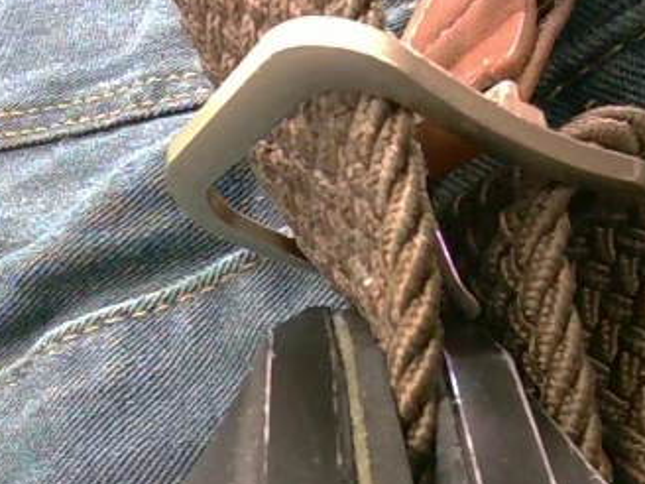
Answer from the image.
Depth reading at the buckle at 356,65? 70 millimetres
is the surface at 404,254 more distant from the lens than the surface at 6,231
Answer yes or no. no
Determine the distance from the surface at 59,77 to the buckle at 356,65. 149 millimetres
Which is nearer in depth, the surface at 28,256 or the surface at 59,77? the surface at 28,256
What's the z-distance of the surface at 301,87 from the camera? 74 millimetres
Say the depth of the surface at 500,181. 84 millimetres
If I'm looking through this camera, how far away is the surface at 594,416? 73 millimetres
